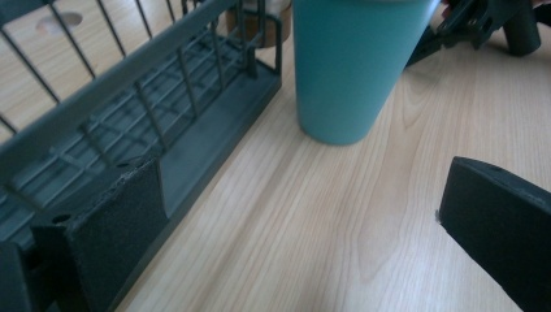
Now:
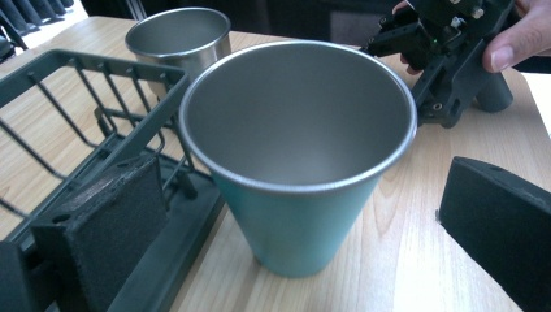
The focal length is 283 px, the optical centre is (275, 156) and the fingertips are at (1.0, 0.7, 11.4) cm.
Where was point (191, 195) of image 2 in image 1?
[253, 76]
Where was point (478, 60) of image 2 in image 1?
out of view
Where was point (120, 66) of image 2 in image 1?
out of view
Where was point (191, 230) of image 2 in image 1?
[250, 103]
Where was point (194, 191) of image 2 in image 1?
[256, 74]
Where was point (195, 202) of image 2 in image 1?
[256, 82]
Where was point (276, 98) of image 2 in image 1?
out of view
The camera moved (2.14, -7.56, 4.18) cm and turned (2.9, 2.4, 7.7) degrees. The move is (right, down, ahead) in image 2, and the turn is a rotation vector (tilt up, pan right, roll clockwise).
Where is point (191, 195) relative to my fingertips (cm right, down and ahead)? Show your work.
Match in image 1: (253, 76)
Lens distortion: small
Without the rotation = (253, 76) rotated by (-2.9, -2.4, -7.7) degrees = (232, 95)
Parallax in y = 95 − 195 = -100 px
Pixels from centre = 95 − 156 = -61 px
Depth = (focal length × move down − pixels from centre × move ahead) / parallax = (283 × (-7.56) − (-61) × 4.18) / (-100) = (-2139.48 − (-254.98)) / (-100) = -1884.5 / (-100) = 18.8 cm
Right of the camera = (x − centre x) × depth / focal length = (191 − 275) × 18.8 / 283 = -5.6 cm
Down from the camera = (y − centre y) × depth / focal length = (195 − 156) × 18.8 / 283 = 2.6 cm
From the fingertips = (right, down, depth) − fingertips = (-5.6, 2.6, 18.8) − (1.0, 0.7, 11.4) = (-6.6, 1.9, 7.4) cm
Would closing now pinch that exact spot? no
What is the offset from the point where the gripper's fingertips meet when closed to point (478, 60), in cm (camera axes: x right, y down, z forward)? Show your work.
Match in image 1: out of view, so can't triangulate
Depth by eye ≈ 18.4 cm
Right of the camera ≈ 13.4 cm
Down from the camera ≈ -6.3 cm
From the fingertips = (right, down, depth) − fingertips = (13.4, -6.3, 18.4) − (1.0, 0.7, 11.4) = (12.4, -7.0, 7.0) cm
Would closing now pinch that exact spot? no
